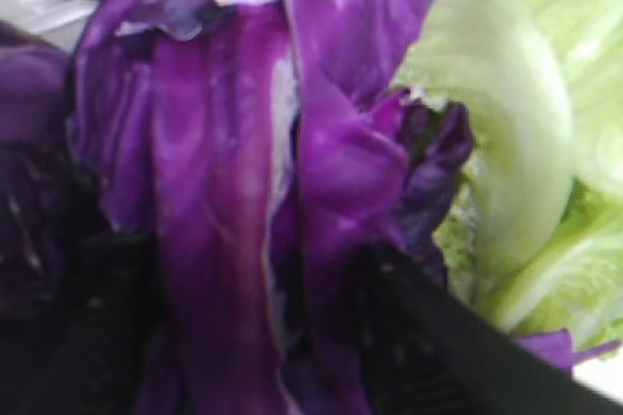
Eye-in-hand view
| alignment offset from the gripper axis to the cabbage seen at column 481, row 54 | Right 1.6 in and up 1.7 in |
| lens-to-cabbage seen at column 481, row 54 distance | 4.5 in |
